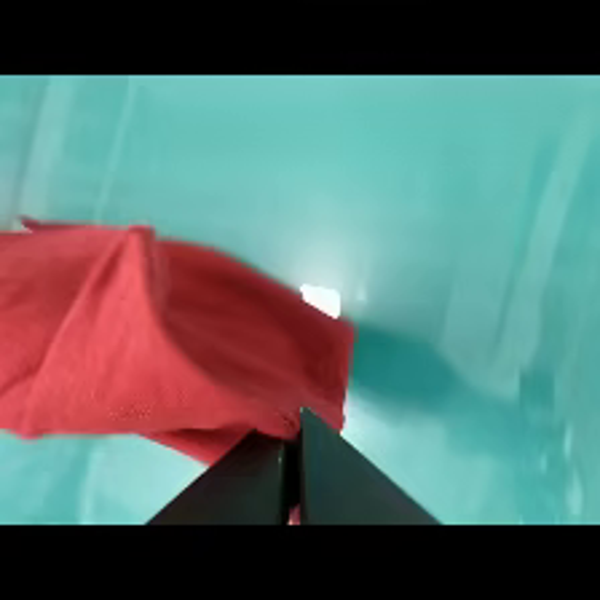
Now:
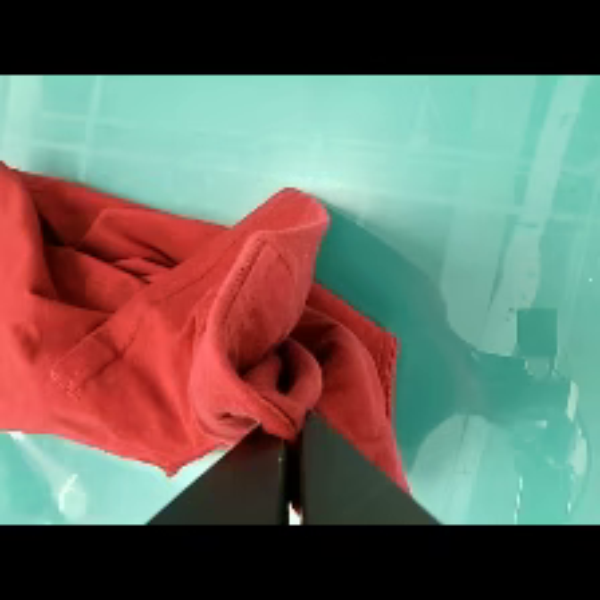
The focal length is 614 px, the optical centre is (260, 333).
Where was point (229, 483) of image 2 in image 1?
on the gripper
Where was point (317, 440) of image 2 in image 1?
on the gripper
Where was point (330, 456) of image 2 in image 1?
on the gripper
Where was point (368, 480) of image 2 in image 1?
on the gripper
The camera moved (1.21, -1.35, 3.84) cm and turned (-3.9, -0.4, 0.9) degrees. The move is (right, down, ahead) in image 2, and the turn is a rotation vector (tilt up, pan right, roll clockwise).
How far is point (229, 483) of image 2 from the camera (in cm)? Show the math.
Match in image 1: it moves with the camera, so can't triangulate
Depth ≈ 11.9 cm
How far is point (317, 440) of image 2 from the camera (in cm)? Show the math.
Match in image 1: it moves with the camera, so can't triangulate
Depth ≈ 14.4 cm
